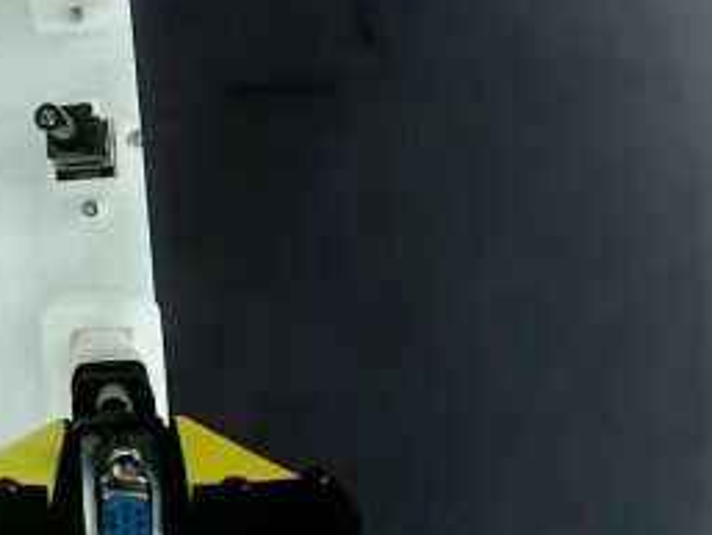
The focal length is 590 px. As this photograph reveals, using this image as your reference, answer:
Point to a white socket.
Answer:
(103, 345)

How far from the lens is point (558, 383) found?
0.24m

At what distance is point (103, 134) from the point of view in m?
0.14

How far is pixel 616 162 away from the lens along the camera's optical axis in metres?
0.25

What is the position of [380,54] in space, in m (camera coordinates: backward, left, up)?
(-0.206, -0.012, 0.076)

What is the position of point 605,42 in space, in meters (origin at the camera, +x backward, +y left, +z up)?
(-0.256, -0.131, 0.101)

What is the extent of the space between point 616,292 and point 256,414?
0.558ft

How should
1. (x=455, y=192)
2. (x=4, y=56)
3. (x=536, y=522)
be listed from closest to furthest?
(x=4, y=56)
(x=455, y=192)
(x=536, y=522)

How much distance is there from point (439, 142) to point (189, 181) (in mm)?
93

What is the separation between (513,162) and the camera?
0.23m

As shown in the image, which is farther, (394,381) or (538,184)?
(538,184)

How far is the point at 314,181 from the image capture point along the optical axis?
194 mm

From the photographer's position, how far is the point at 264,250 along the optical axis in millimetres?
187

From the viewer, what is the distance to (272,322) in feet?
0.62

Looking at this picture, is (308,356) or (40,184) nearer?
(40,184)

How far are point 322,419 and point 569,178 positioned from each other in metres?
0.14

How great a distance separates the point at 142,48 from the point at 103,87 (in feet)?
0.07

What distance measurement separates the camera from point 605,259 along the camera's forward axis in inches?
9.80
